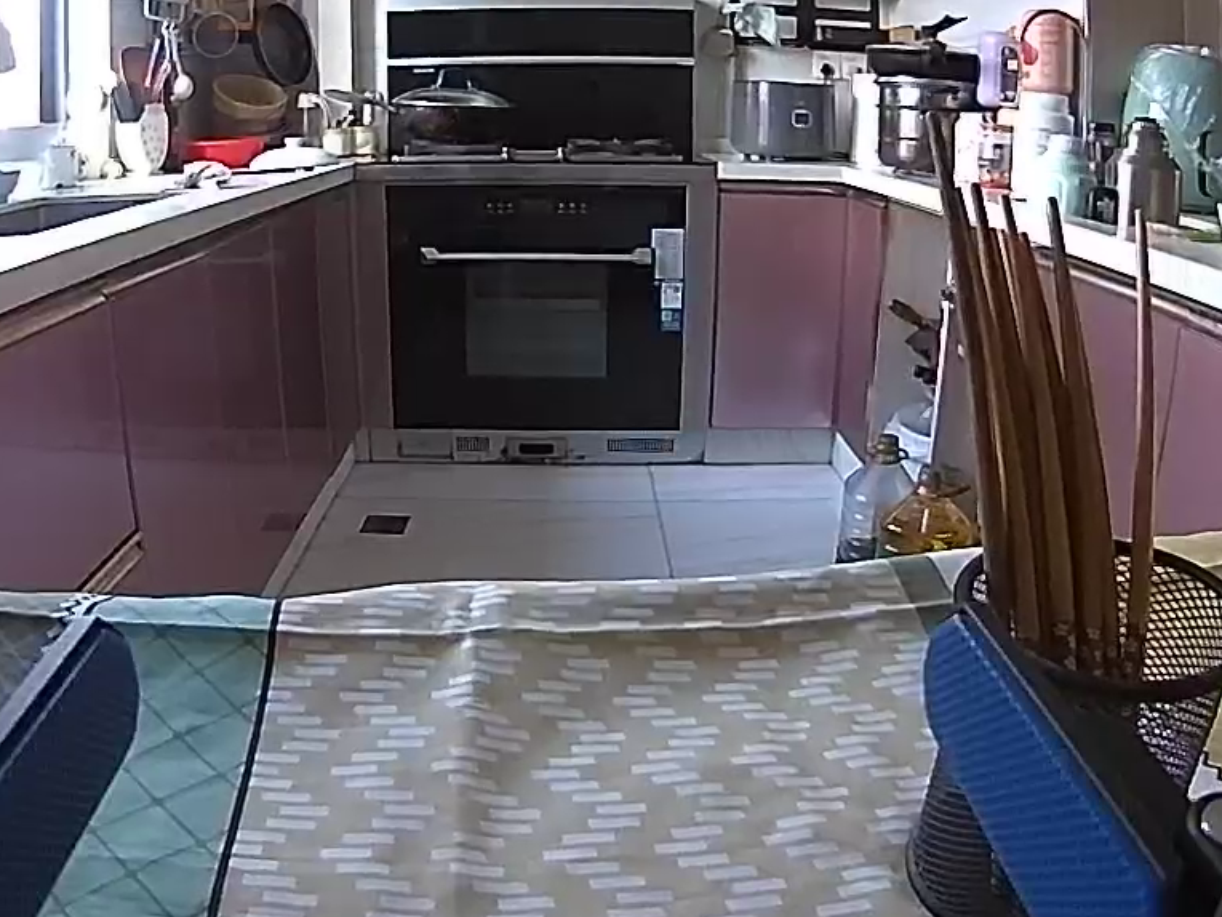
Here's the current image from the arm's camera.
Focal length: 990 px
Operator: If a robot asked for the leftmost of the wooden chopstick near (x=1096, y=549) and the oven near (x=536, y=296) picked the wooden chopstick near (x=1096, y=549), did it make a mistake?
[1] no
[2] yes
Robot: [2]
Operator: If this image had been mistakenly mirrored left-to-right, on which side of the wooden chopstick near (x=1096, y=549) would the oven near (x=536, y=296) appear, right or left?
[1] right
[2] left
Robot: [1]
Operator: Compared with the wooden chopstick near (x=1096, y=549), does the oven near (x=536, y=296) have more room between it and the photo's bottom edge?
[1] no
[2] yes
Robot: [2]
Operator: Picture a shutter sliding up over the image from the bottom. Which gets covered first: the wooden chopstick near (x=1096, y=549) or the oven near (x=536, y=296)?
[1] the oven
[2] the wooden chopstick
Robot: [2]
